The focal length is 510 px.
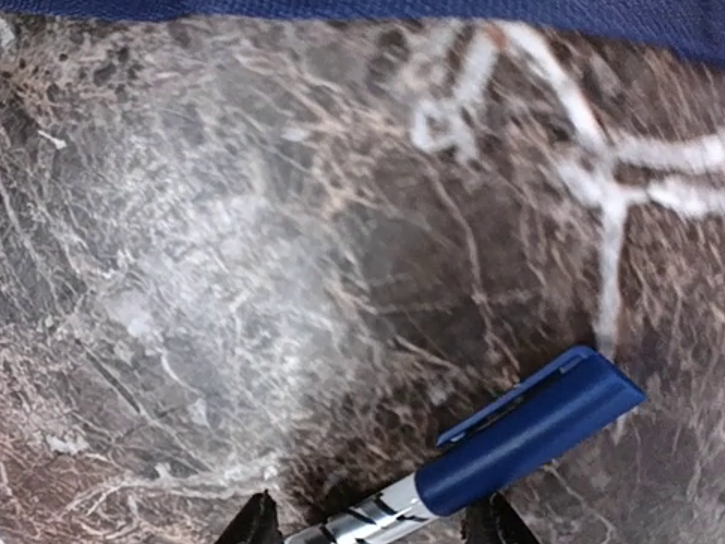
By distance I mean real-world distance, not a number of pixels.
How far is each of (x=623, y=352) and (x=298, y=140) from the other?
0.066 m

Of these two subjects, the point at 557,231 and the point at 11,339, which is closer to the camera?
the point at 557,231

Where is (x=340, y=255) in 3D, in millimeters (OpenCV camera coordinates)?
(-4, -3, 85)

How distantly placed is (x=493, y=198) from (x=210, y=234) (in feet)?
0.161

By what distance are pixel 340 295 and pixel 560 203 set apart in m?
0.040

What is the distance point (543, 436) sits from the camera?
0.080 m

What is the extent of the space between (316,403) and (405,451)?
0.76 inches

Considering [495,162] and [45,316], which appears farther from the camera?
[45,316]

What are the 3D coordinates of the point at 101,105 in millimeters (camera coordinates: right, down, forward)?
(-50, -31, 86)

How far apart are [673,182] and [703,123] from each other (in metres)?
0.011

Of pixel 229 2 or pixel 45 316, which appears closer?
pixel 229 2

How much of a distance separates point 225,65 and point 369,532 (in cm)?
9.2

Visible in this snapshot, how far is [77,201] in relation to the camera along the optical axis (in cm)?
9.2

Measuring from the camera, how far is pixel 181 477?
10.7 centimetres

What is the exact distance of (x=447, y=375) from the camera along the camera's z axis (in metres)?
0.088

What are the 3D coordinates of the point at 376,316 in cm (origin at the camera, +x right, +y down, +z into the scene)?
(0.2, 0.8, 8.7)

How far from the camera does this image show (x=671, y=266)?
0.075m

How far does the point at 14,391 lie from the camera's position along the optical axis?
11.2 cm

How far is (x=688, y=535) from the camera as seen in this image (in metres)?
0.089

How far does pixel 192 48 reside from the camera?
8.0cm

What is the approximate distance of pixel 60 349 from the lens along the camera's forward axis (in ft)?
0.341
